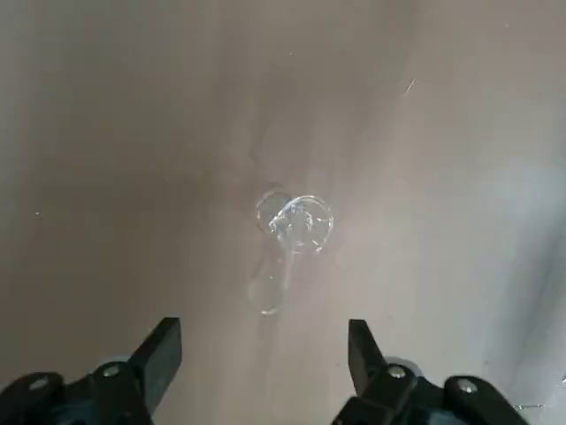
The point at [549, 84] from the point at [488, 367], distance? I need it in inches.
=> 15.7 inches
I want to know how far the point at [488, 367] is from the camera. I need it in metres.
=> 0.508 metres
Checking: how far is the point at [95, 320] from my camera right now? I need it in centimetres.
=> 27.7 centimetres
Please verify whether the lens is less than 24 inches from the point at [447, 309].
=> Yep
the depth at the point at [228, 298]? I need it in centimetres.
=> 31.9 centimetres
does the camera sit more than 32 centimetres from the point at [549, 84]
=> Yep
